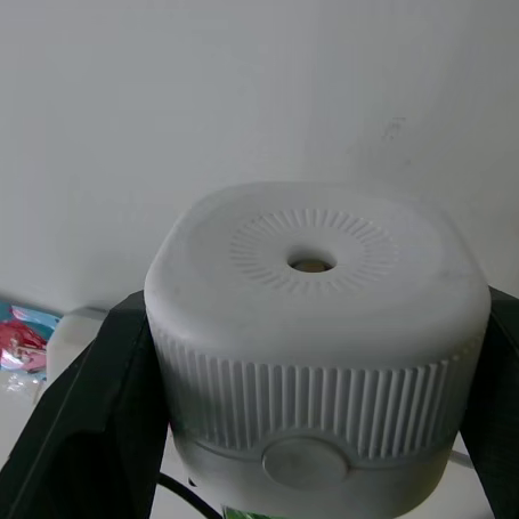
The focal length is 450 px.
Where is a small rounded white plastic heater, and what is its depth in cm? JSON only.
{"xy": [318, 313], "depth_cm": 6.4}
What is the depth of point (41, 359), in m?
0.292
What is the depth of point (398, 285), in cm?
6.9
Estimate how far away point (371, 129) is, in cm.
17.5
